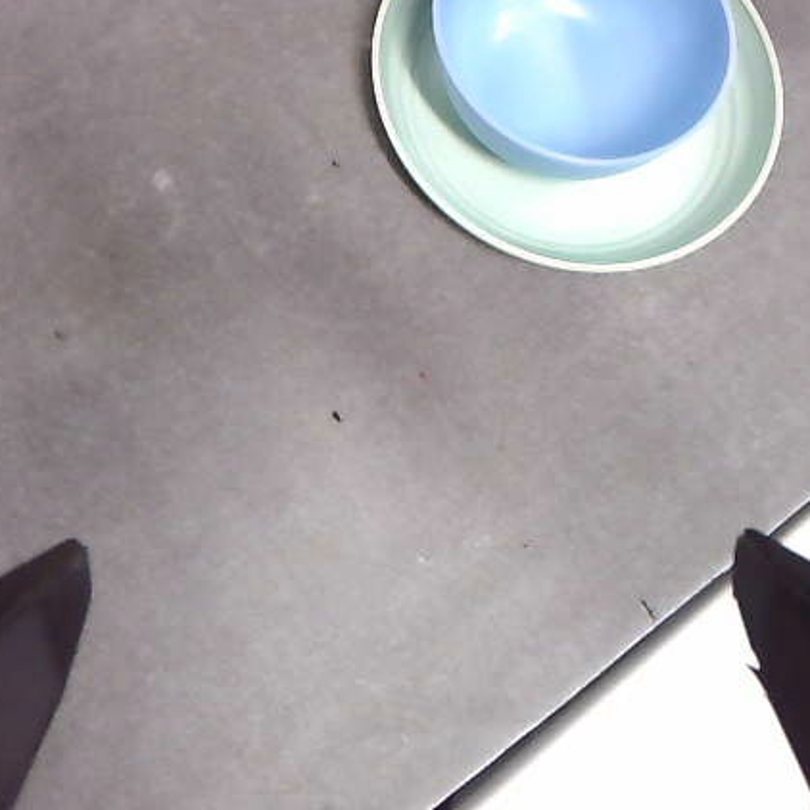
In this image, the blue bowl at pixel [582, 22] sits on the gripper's right.
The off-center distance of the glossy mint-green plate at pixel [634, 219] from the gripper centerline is 104 mm right.
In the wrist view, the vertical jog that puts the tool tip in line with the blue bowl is 72 mm up.
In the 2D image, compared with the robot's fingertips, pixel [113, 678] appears lower.
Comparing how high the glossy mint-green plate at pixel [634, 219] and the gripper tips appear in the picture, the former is higher.
